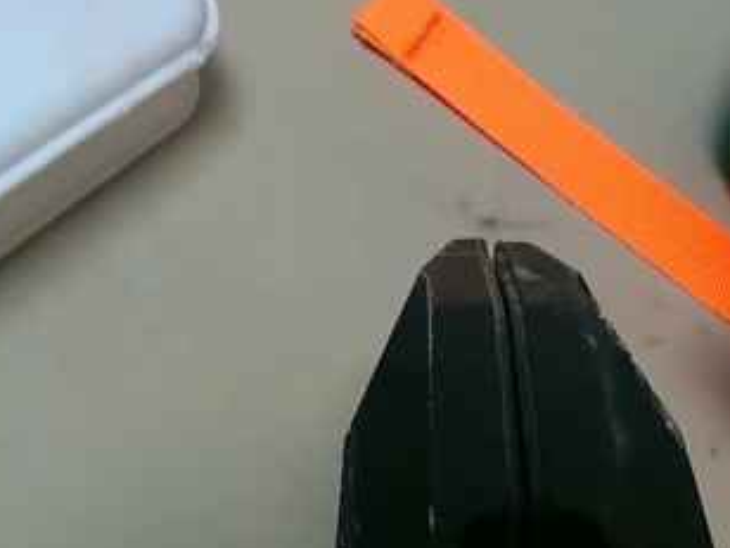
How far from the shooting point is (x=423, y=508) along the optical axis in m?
0.081

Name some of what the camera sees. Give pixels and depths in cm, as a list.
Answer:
- loose orange strap (584, 179): 21.8 cm

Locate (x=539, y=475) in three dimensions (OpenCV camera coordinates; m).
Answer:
(0.016, 0.018, 0.083)

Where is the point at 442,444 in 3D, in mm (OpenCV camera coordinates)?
(7, 16, 86)

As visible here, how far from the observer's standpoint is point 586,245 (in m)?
0.213

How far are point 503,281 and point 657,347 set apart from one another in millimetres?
113

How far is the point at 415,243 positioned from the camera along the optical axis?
0.197 metres

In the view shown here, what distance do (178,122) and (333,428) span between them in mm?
67

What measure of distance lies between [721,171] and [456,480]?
183mm

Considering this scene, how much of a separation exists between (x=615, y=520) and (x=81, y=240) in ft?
0.399

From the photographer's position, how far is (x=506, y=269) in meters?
0.109

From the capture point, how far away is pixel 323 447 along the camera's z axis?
0.559ft

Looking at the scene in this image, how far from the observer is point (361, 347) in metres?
0.182

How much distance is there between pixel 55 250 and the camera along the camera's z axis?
0.170 m

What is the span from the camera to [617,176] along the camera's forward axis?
221mm
